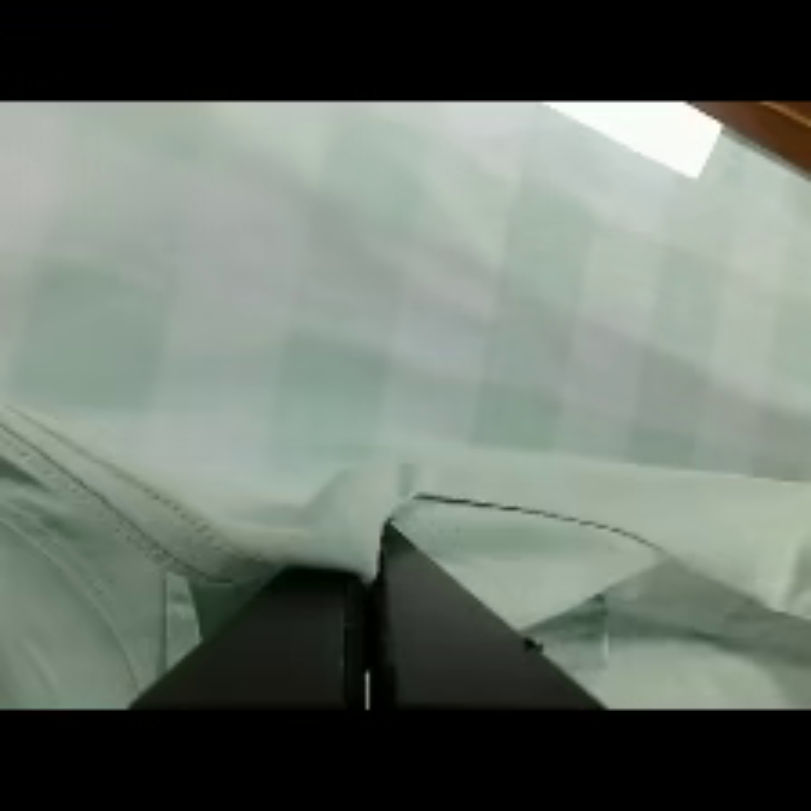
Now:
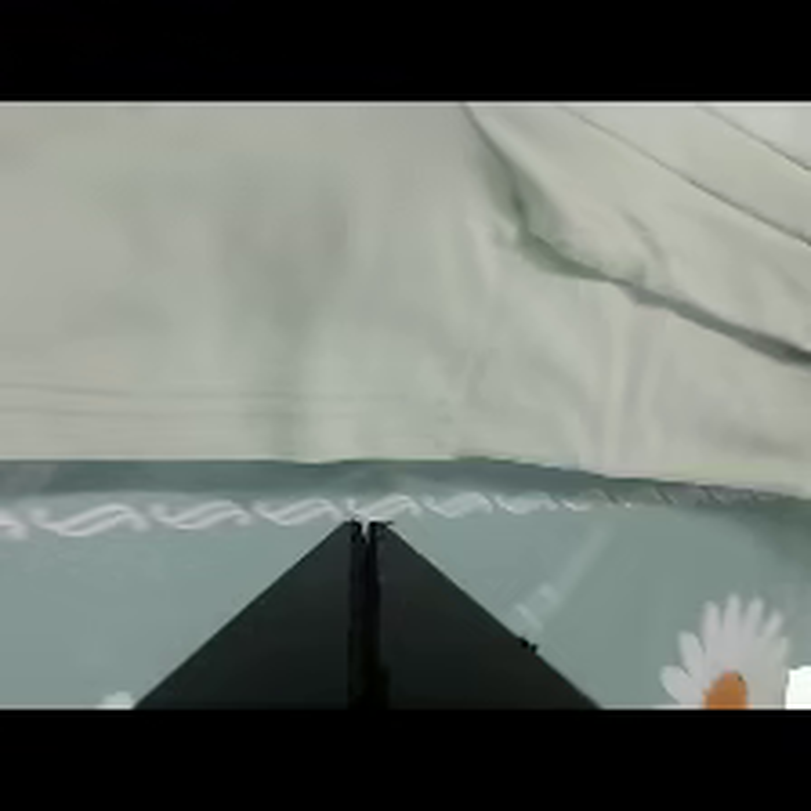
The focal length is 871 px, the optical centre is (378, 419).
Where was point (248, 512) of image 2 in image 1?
out of view
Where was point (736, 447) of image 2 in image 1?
out of view
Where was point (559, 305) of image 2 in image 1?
out of view
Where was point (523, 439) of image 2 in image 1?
out of view
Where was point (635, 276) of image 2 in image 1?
out of view
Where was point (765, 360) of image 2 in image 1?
out of view
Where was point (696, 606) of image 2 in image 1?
out of view
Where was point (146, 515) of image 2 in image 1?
out of view
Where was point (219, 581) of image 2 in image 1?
out of view
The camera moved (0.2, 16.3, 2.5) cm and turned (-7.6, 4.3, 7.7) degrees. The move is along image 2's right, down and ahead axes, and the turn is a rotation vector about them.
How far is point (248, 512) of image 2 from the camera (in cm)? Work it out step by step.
In image 1: out of view, so can't triangulate
Estimated depth ~ 28.0 cm
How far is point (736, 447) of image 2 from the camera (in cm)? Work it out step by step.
In image 1: out of view, so can't triangulate
Estimated depth ~ 42.5 cm
